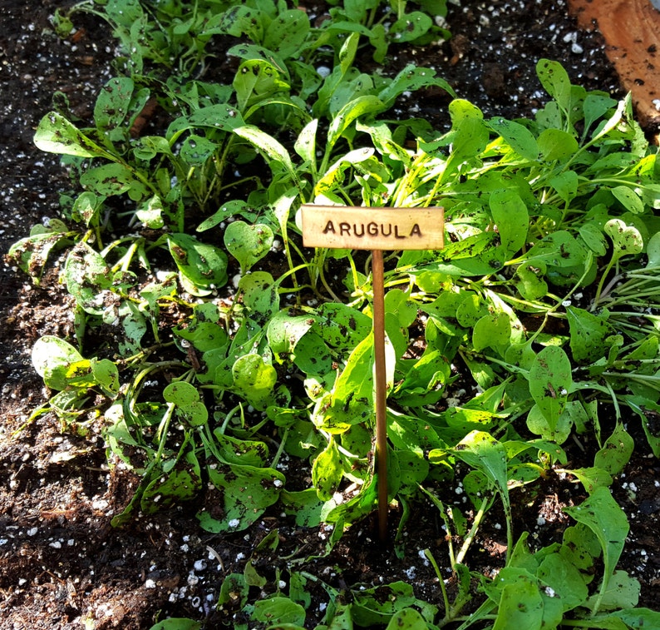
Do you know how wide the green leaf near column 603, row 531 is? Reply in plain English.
I'd put it at 31 mm.
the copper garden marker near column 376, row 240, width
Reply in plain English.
60 mm wide.
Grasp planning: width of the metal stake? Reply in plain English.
Around 5 mm across.
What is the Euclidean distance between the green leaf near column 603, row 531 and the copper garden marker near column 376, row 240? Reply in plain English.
Best guess: 192 mm.
